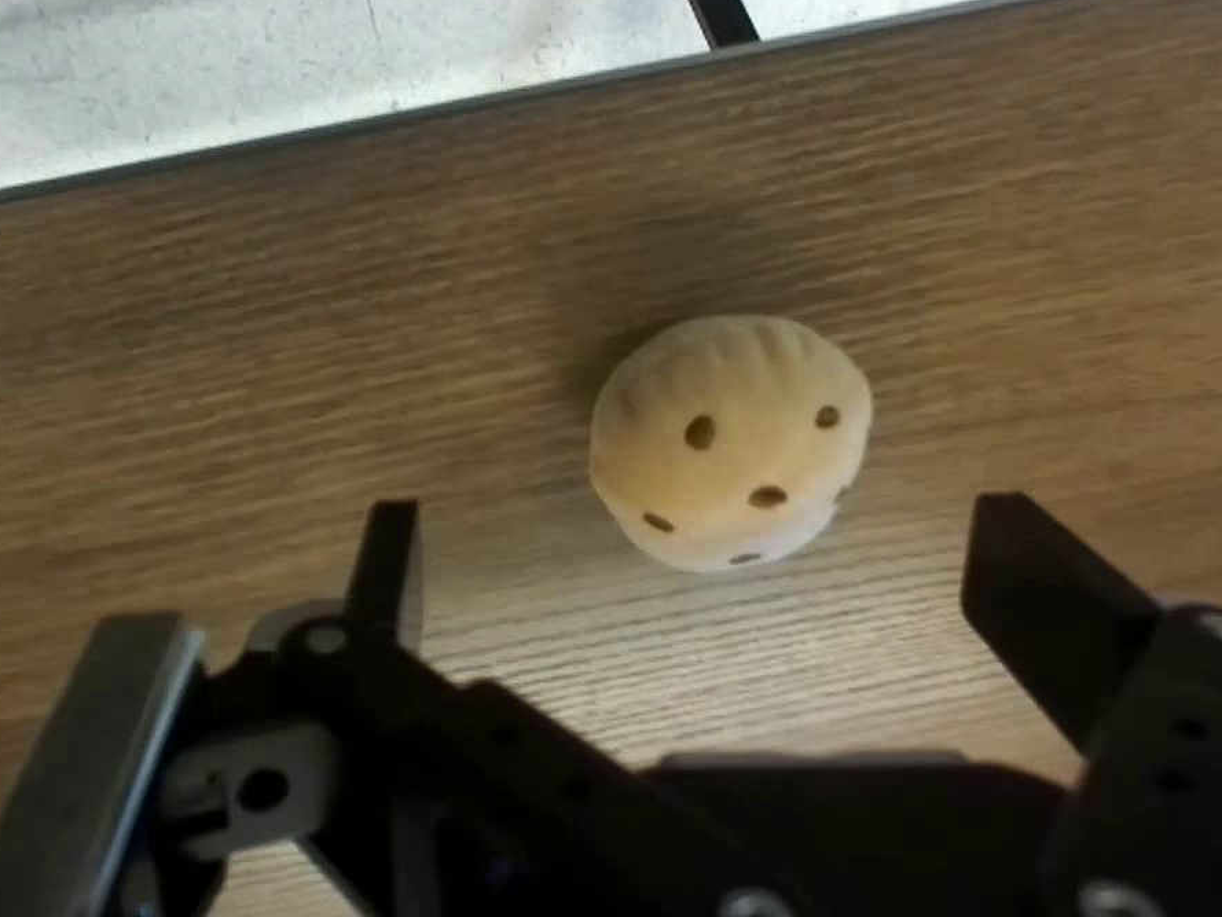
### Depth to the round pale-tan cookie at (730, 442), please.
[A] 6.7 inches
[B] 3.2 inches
[A] 6.7 inches

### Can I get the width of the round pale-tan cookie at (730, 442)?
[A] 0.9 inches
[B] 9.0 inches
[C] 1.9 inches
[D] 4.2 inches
[C] 1.9 inches

